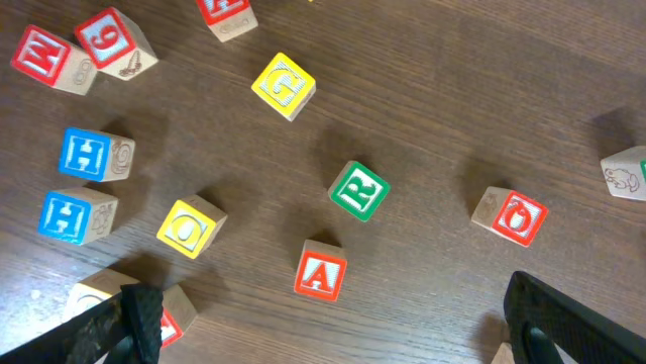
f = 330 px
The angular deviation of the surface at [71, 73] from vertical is 4°.
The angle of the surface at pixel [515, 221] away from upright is 89°.
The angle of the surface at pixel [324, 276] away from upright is 89°.
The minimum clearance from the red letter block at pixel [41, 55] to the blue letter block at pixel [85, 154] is 27 mm.
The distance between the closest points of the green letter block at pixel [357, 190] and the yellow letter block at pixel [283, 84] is 45 mm.
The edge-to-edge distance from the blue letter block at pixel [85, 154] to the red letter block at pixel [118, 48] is 39 mm.
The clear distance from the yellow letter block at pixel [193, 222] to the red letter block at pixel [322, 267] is 57 mm.
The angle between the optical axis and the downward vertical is 4°.
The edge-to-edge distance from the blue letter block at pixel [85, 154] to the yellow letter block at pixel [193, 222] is 48 mm.
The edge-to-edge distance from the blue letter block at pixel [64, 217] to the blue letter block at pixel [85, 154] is 14 mm.
